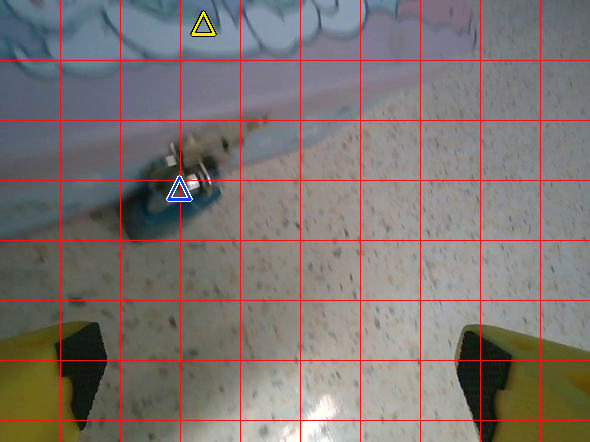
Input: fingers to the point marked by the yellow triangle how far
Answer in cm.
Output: 7.1
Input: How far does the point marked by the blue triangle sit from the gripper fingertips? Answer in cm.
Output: 4.4
